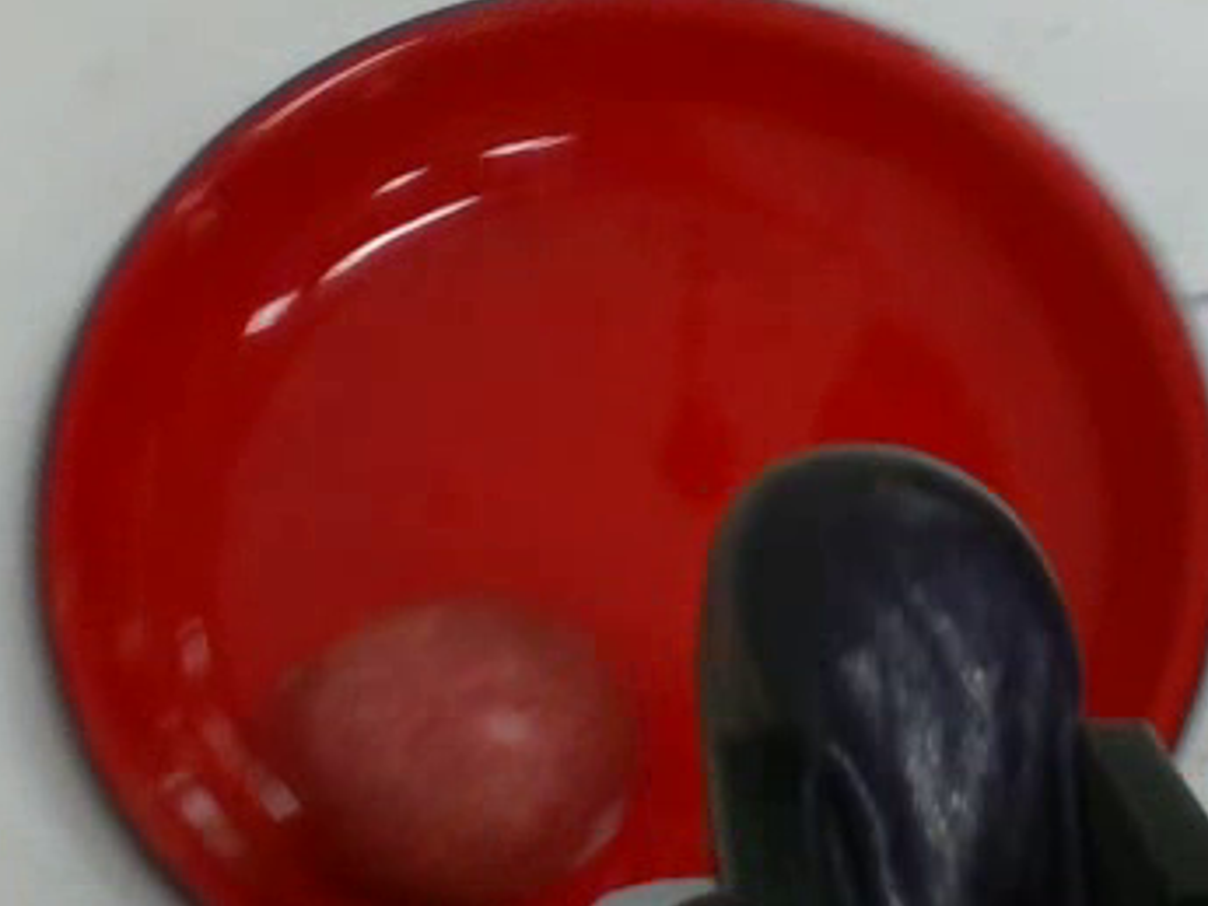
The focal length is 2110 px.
Planning a pinch grasp on the reddish ball at column 460, row 743: how wide is it?
6.3 centimetres

